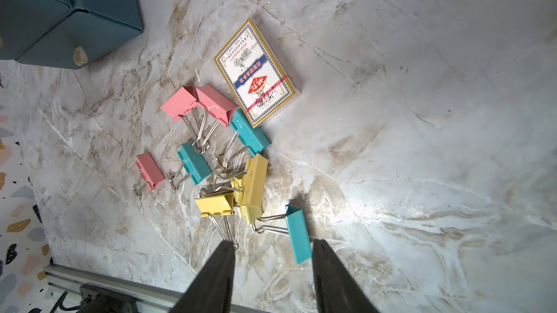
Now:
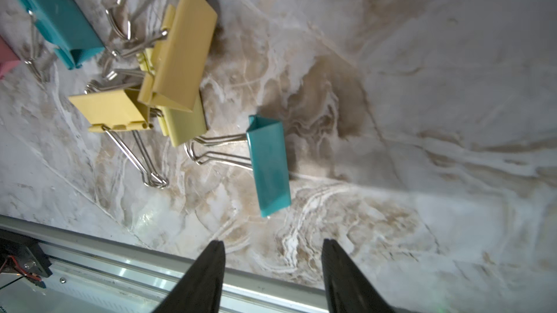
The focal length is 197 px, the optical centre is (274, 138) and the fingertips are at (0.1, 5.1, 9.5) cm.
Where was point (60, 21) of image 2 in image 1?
[196, 163]
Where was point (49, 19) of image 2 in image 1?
[192, 163]
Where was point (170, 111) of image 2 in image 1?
[249, 206]
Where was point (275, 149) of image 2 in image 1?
[300, 223]
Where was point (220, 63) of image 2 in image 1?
[269, 179]
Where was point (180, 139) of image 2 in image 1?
[252, 220]
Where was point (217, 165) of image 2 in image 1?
[268, 234]
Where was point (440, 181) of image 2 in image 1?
[394, 238]
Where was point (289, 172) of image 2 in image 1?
[309, 236]
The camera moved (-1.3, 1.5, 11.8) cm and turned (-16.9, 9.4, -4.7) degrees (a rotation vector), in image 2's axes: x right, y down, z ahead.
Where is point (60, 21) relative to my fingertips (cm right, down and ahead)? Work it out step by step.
Match in image 1: (196, 163)
Lens distortion: small
Corrected for the turn = (196, 163) rotated by (16.9, -9.4, 4.7) degrees = (155, 95)
Parallax in x = 155 - 60 = 95 px
Pixels from centre = 155 - 274 = -119 px
Depth = (focal length * move right - pixels from centre * move ahead) / parallax = (197 * (-1.3) - (-119) * 11.8) / 95 = (-256.1 - (-1404.2)) / 95 = 1148.1 / 95 = 12.1 cm
Right of the camera ~ -13.2 cm
Down from the camera ~ -6.8 cm
From the fingertips = (right, down, depth) - fingertips = (-13.2, -6.8, 12.1) - (0.1, 5.1, 9.5) = (-13.3, -11.9, 2.6) cm
Would the fingertips close on that exact spot? no
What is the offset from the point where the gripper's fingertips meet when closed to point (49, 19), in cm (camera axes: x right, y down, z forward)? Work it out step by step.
Match in image 1: (192, 163)
Lens distortion: small
Corrected for the turn = (192, 163) rotated by (16.9, -9.4, 4.7) degrees = (150, 95)
Parallax in x = 150 - 49 = 101 px
Pixels from centre = 150 - 274 = -124 px
Depth = (focal length * move right - pixels from centre * move ahead) / parallax = (197 * (-1.3) - (-124) * 11.8) / 101 = (-256.1 - (-1463.2)) / 101 = 1207.1 / 101 = 12.0 cm
Right of the camera ~ -13.8 cm
Down from the camera ~ -6.8 cm
From the fingertips = (right, down, depth) - fingertips = (-13.8, -6.8, 12.0) - (0.1, 5.1, 9.5) = (-13.9, -11.9, 2.5) cm
Would the fingertips close on that exact spot? no
